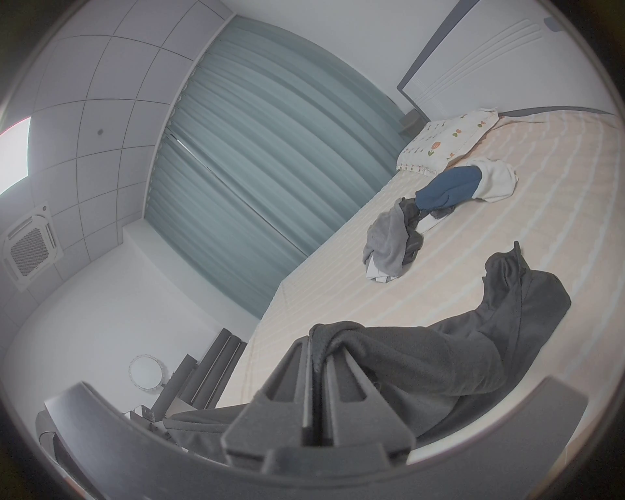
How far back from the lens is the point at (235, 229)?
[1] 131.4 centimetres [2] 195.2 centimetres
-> [2] 195.2 centimetres
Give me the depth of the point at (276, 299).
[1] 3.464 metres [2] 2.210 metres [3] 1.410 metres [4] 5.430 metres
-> [3] 1.410 metres
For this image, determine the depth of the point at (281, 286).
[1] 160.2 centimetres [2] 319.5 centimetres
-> [1] 160.2 centimetres
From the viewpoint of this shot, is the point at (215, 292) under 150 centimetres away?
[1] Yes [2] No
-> [2] No
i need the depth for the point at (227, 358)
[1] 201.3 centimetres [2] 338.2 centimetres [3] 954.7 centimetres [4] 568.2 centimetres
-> [1] 201.3 centimetres
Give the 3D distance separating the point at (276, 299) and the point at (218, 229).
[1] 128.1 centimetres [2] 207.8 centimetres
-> [1] 128.1 centimetres
